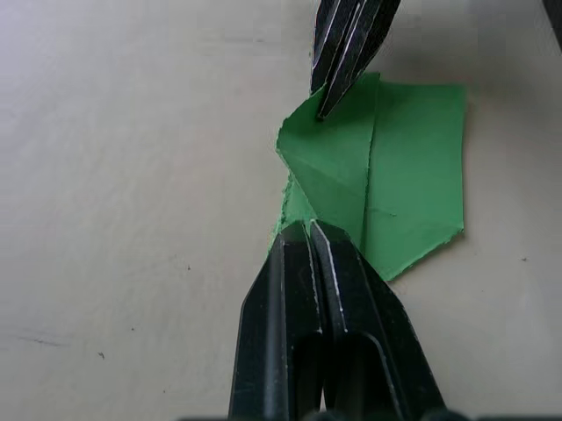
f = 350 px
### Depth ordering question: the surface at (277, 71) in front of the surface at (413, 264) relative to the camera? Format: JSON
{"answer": false}

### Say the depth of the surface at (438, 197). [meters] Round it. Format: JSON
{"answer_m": 0.14}

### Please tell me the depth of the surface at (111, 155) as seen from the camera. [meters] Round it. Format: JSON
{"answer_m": 0.14}

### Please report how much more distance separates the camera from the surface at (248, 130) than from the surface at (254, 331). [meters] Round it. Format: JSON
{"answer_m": 0.09}

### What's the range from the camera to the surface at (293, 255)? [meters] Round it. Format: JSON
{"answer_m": 0.07}

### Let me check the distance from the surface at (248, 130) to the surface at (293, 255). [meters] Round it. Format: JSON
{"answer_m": 0.09}

